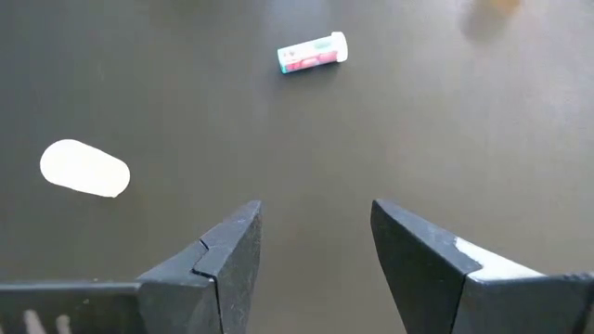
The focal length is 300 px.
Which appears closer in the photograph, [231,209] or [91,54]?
[231,209]

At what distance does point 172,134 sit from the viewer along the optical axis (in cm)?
27.3

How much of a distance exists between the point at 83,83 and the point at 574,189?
46.9cm

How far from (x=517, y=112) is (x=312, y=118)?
0.202m

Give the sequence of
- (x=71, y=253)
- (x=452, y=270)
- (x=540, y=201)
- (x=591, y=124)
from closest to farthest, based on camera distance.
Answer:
(x=452, y=270)
(x=71, y=253)
(x=540, y=201)
(x=591, y=124)

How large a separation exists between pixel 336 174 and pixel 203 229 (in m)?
0.124

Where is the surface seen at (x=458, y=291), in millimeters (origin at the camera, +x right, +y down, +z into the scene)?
(33, 25, 60)

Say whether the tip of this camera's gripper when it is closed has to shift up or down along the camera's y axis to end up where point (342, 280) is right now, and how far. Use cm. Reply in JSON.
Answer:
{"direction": "down", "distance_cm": 7.6}

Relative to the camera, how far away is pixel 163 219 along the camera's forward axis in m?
0.255

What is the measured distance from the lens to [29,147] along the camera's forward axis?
0.872 ft

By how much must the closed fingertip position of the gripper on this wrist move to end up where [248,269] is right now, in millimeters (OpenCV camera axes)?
(-24, 11, -24)

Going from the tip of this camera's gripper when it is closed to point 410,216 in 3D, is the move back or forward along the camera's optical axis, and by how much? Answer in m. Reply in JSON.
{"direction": "back", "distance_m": 0.019}

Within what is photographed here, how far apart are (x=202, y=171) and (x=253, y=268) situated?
0.627 feet

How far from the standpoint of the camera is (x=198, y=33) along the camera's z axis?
0.983 ft

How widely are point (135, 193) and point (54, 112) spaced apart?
11.2cm

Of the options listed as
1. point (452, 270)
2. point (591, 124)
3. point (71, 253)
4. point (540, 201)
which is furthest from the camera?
point (591, 124)

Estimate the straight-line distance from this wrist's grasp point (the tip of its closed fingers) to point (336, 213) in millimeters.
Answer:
156

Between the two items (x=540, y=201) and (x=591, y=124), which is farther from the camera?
(x=591, y=124)

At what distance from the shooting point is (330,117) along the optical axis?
283 millimetres

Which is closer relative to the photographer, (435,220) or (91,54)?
(435,220)

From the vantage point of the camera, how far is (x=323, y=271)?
0.250 metres

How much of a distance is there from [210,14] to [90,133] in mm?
163

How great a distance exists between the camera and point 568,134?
28.8cm

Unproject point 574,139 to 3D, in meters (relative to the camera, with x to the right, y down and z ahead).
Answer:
(0.270, -0.025, 0.287)

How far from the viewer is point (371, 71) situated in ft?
0.972

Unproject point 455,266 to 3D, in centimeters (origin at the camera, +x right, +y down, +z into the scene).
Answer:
(3.3, 2.1, 6.1)

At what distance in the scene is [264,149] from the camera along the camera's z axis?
0.896 ft
